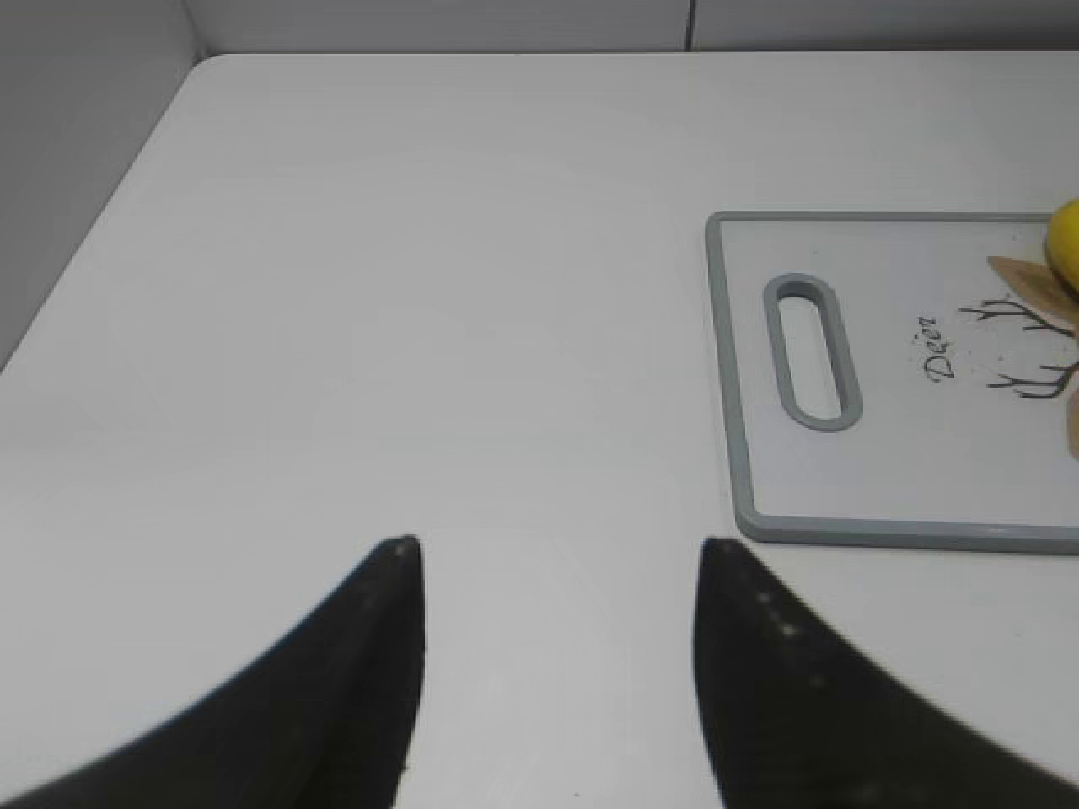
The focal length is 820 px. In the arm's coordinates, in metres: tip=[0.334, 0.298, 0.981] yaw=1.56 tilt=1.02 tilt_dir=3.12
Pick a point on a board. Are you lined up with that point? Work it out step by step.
Board: at (894, 525)
Where the gripper would land if lowered vertically: below the image
Offset right in the image ≈ 0.154 m
Offset up in the image ≈ 0.129 m
Image right, in the arm's axes = (cos(yaw), sin(yaw)) = (cos(1.56), sin(1.56)) = (0.011, 1.000)
Image up, in the arm's axes = (-sin(yaw), cos(yaw)) = (-1.000, 0.011)
Move = offset right × image right + offset up × image up = 0.154 × (0.011, 1.000) + 0.129 × (-1.000, 0.011) = (-0.127, 0.155) m
New position = tip + move = (0.334, 0.298) + (-0.127, 0.155) = (0.207, 0.453) m
Distance to move = √((-0.127)² + 0.155²) = 0.200 m
Lined up (within 0.02 m)? 0.200 ≥ 0.02, so no
